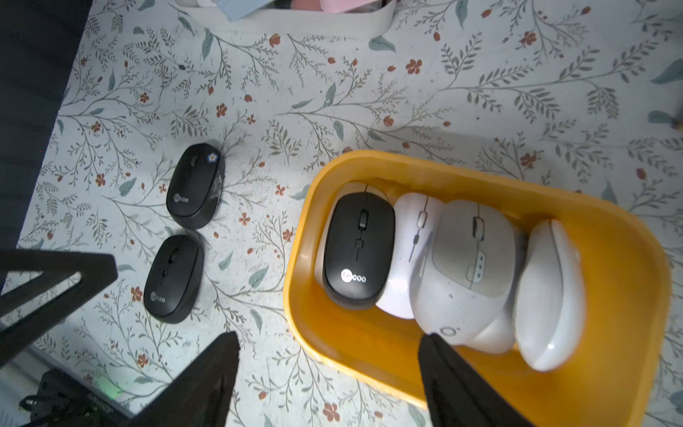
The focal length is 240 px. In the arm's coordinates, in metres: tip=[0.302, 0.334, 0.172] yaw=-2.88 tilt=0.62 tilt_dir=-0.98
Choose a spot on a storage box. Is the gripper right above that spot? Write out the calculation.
Storage box: at (596, 390)
Where the gripper would land: (361, 291)
Gap right in the image ≈ 0.163 m
Gap up in the image ≈ -0.057 m
Image right, in the arm's axes = (cos(yaw), sin(yaw)) = (cos(-2.88), sin(-2.88)) = (-0.966, -0.259)
Image up, in the arm's axes = (-sin(yaw), cos(yaw)) = (0.259, -0.966)
Move = gap right * image right + gap up * image up = 0.163 * (-0.966, -0.259) + (-0.057) * (0.259, -0.966) = (-0.172, 0.013) m
New position = tip + move = (0.302, 0.334) + (-0.172, 0.013) = (0.130, 0.347) m
Distance to move = sqrt((-0.172)^2 + 0.013^2) = 0.172 m
Lined up (within 0.02 m)? 0.172 >= 0.02, so no
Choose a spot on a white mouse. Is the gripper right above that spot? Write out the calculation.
White mouse: at (418, 209)
Where the gripper would land: (361, 291)
Gap right in the image ≈ 0.051 m
Gap up in the image ≈ 0.066 m
Image right, in the arm's axes = (cos(yaw), sin(yaw)) = (cos(-2.88), sin(-2.88)) = (-0.966, -0.259)
Image up, in the arm's axes = (-sin(yaw), cos(yaw)) = (0.259, -0.966)
Move = gap right * image right + gap up * image up = 0.051 * (-0.966, -0.259) + 0.066 * (0.259, -0.966) = (-0.032, -0.077) m
New position = tip + move = (0.302, 0.334) + (-0.032, -0.077) = (0.270, 0.257) m
Distance to move = sqrt((-0.032)^2 + (-0.077)^2) = 0.083 m
Lined up (within 0.02 m)? 0.083 >= 0.02, so no
